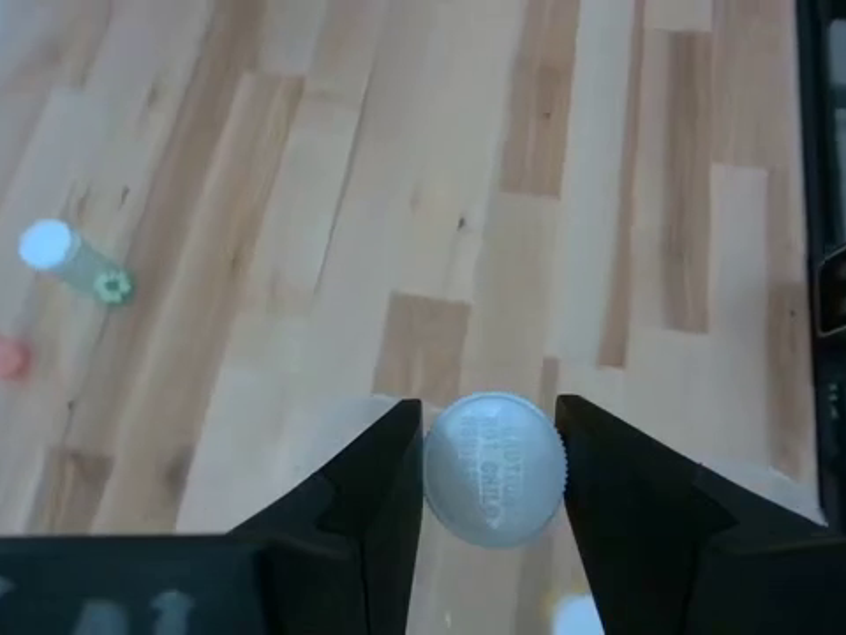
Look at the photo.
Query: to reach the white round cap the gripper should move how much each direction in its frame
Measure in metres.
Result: 0.000 m right, 0.001 m down and 0.014 m back
